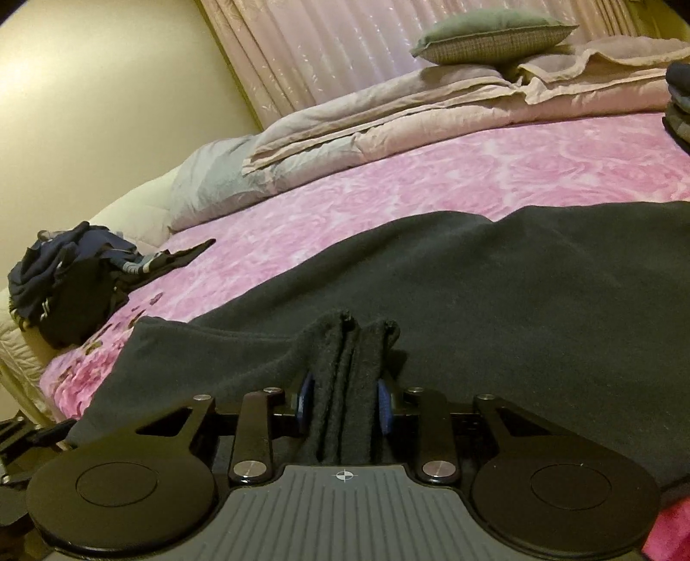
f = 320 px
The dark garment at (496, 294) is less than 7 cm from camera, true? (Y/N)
N

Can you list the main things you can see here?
bed, dark clothes, bedding, cushion, curtain, gripper

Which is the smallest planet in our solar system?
Mercury

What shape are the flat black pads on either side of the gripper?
They are rounded, almost like discs.

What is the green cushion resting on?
the folded bedding

